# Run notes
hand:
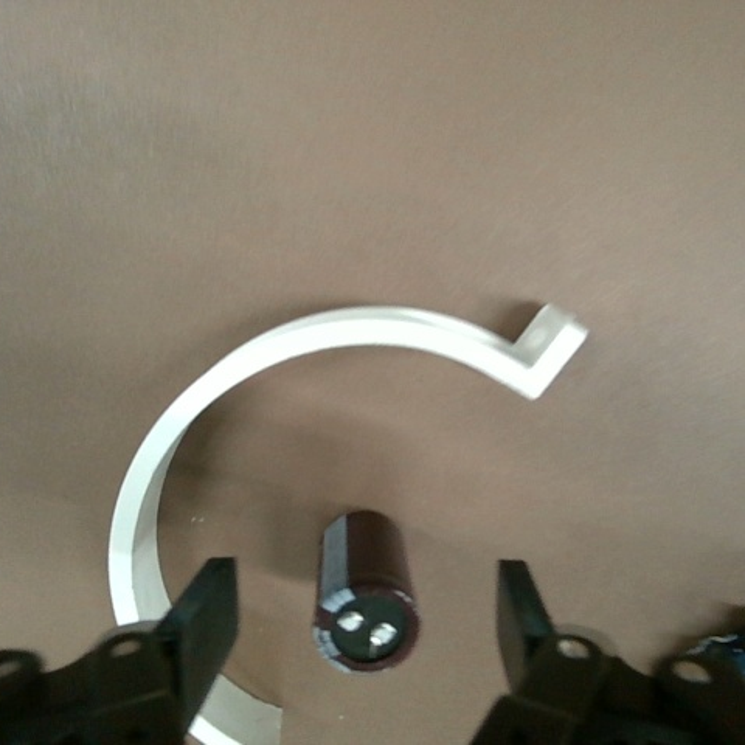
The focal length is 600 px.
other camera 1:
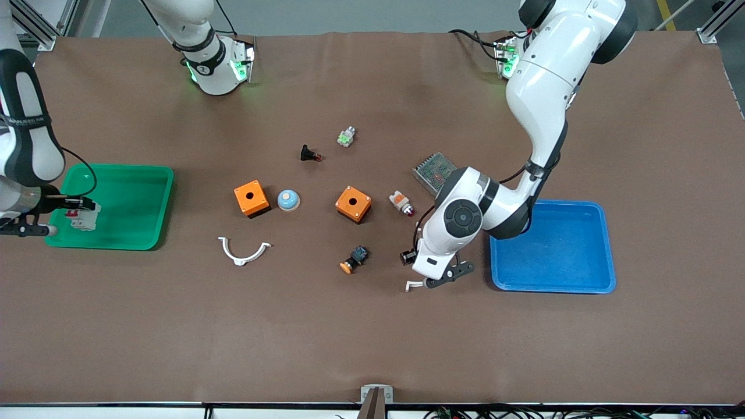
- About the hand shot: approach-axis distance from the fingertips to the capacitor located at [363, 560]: 0.01 metres
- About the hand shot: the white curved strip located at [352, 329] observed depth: 0.17 metres
